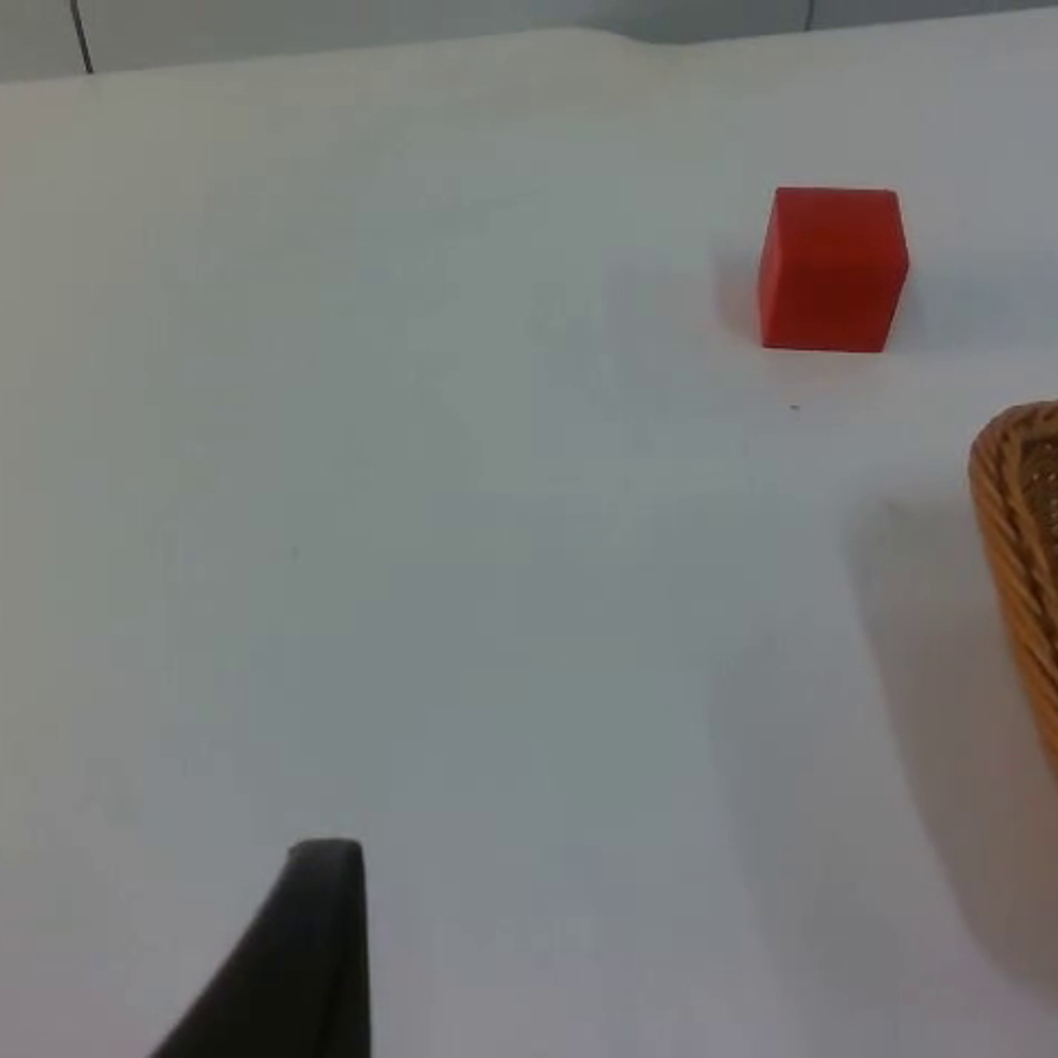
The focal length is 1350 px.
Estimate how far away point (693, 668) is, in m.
0.473
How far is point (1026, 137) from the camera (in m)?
0.667
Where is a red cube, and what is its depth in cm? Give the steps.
Location: (834, 270)
Edges: (830, 348), (836, 189)
Span in pixels = √((836 - 830)² + (348 - 189)²) = 159 px
Actual span ≈ 6.5 cm
Distance = focal length · actual span / span in pixels = 1350 · 6.5 / 159 = 55.2 cm
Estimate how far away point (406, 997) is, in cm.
40.2
